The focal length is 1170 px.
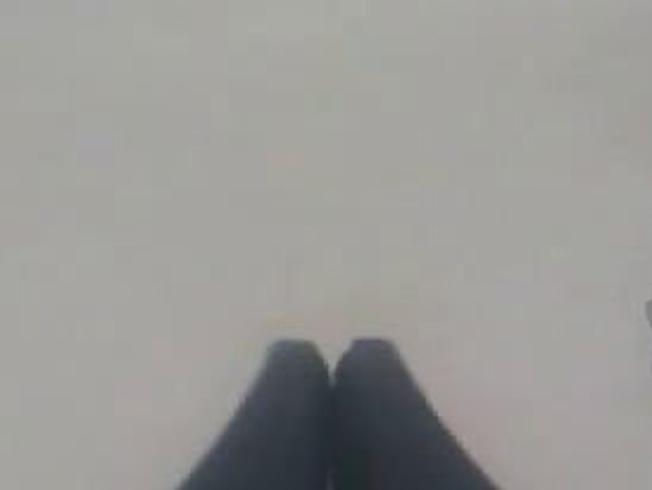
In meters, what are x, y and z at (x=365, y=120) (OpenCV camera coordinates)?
(0.017, -0.053, 0.490)

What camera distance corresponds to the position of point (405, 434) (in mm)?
96

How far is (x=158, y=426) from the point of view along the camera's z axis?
37.1 cm

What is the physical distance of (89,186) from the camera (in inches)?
18.65

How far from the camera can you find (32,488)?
1.174 ft

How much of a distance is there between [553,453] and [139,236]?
0.591 feet

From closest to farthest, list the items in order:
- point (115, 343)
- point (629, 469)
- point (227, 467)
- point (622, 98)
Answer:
point (227, 467) < point (629, 469) < point (115, 343) < point (622, 98)

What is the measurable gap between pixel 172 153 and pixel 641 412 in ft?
0.74

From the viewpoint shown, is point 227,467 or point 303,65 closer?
point 227,467

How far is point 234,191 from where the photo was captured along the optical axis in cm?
46.2

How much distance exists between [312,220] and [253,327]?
0.06m

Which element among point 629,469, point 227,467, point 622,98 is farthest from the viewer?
point 622,98

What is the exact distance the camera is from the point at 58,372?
39.4 centimetres

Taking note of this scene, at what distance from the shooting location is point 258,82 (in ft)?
1.72

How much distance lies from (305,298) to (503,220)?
0.262 ft

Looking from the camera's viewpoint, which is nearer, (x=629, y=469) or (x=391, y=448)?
(x=391, y=448)

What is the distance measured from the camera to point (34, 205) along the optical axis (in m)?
0.47

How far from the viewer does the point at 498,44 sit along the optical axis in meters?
0.53

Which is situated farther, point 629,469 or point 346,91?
point 346,91

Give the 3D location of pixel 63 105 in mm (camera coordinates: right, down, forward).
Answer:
(-118, -63, 525)

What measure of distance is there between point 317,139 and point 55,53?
15.9 cm

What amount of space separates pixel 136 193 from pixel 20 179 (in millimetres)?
54

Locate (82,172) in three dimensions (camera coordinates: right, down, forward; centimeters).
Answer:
(-10.1, -3.0, 48.3)
